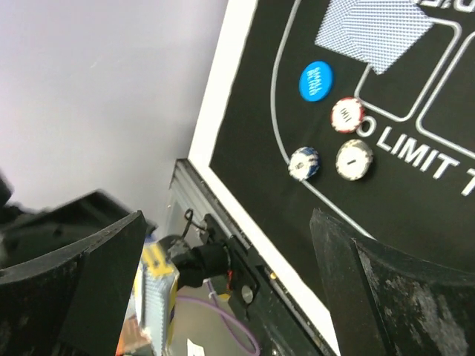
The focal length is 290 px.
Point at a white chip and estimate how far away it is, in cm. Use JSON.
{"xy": [346, 111], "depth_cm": 33.6}
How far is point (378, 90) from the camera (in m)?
0.31
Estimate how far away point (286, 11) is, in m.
0.42
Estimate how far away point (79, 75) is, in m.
0.52
